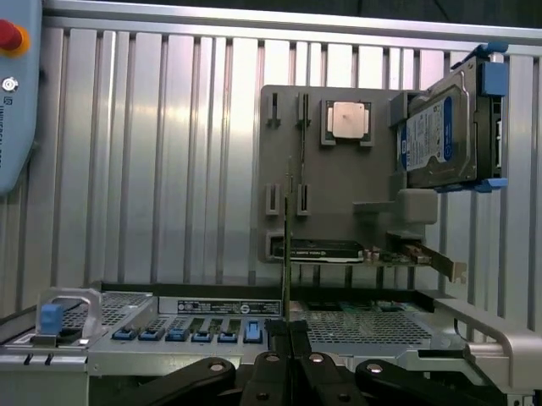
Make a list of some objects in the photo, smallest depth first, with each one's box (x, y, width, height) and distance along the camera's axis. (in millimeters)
metal server chassis: [0, 284, 542, 122], 258 mm
hard drive: [398, 56, 103, 133], 294 mm

